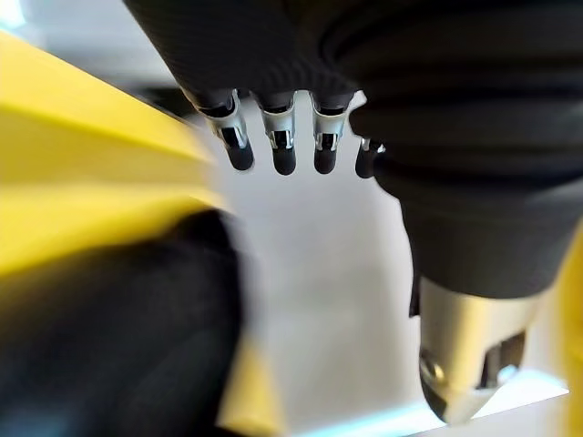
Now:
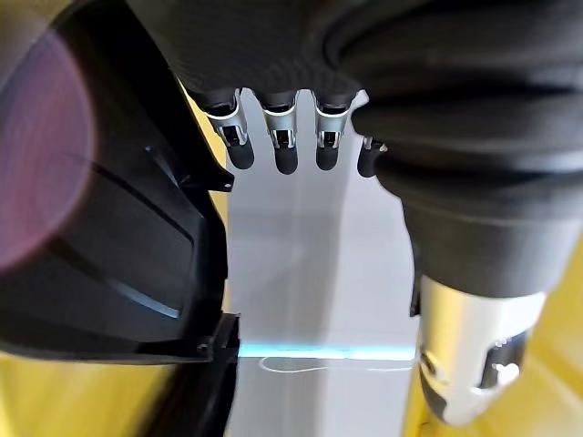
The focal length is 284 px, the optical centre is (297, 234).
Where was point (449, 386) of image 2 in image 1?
on the gripper
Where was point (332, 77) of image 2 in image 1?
on the gripper
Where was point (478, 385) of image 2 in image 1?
on the gripper
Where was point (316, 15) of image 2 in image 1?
on the gripper
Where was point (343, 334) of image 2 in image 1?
hidden
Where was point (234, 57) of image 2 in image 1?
on the gripper
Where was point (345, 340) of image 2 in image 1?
hidden
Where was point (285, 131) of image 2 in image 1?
on the gripper
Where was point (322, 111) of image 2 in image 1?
on the gripper
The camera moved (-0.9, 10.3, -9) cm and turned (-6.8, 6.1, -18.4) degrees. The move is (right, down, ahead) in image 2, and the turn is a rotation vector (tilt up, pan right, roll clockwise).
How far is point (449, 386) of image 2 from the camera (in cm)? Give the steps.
Same point in image 1: it moves with the camera, so can't triangulate
Estimated depth ≈ 7.6 cm
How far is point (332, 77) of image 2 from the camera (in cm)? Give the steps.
Same point in image 1: it moves with the camera, so can't triangulate
Estimated depth ≈ 7.2 cm
